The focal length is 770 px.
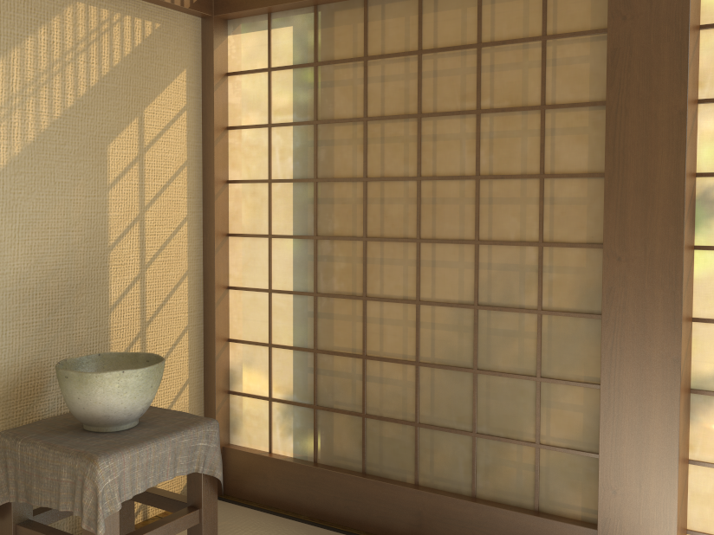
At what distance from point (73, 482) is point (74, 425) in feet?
1.09

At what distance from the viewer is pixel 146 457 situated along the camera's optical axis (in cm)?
250

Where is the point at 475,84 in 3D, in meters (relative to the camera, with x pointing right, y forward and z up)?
(0.45, 2.91, 0.70)

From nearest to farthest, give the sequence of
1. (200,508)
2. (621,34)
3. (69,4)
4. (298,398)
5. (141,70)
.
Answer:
(621,34), (200,508), (69,4), (141,70), (298,398)

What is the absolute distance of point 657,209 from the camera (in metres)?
2.49

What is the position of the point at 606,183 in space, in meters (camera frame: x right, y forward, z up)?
(0.84, 2.57, 0.29)

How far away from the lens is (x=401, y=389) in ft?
10.4

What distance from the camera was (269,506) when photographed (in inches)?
139

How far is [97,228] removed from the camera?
310 centimetres

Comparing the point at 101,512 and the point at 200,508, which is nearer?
the point at 101,512

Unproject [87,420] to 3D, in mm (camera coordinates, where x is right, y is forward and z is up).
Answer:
(-898, 2596, -508)

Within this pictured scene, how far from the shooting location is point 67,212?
2982mm

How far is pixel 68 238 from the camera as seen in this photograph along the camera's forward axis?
2992mm

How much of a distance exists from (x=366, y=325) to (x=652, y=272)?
1211mm

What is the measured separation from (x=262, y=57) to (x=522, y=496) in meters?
2.17

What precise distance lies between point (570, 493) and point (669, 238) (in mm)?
1009

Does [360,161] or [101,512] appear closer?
[101,512]

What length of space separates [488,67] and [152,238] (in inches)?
62.6

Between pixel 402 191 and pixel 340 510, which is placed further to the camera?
pixel 340 510

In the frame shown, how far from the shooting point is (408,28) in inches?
120

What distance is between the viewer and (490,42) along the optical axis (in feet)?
9.37

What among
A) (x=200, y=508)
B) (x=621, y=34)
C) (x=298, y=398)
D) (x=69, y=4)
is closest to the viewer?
(x=621, y=34)

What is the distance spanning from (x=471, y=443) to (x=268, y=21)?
2.02 m
